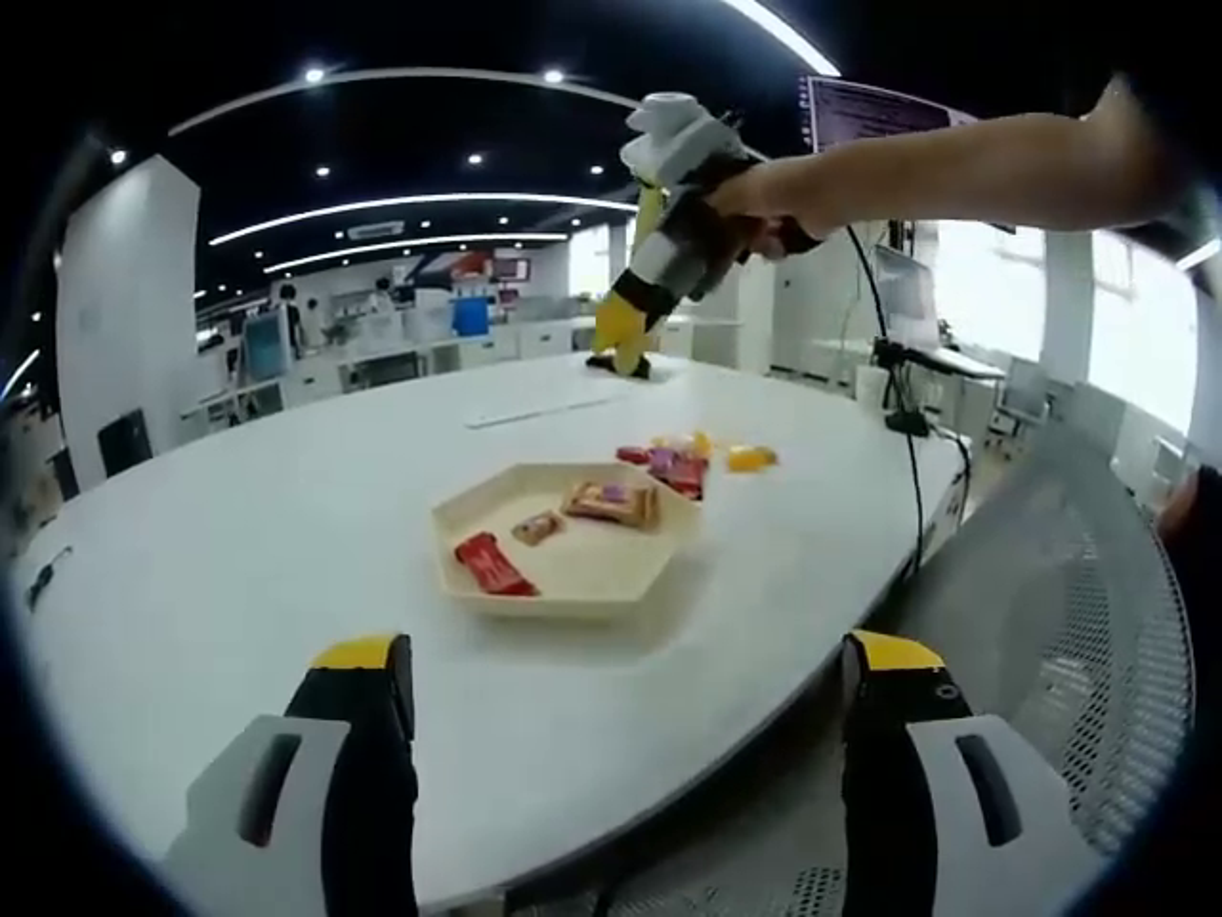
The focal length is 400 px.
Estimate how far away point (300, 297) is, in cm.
423.4
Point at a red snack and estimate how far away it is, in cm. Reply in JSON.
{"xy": [491, 562], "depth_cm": 26.6}
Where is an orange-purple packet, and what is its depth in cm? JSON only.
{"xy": [611, 503], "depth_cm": 34.6}
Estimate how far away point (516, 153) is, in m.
3.266
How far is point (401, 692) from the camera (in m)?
0.080
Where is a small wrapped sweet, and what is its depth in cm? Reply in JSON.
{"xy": [541, 528], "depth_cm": 32.3}
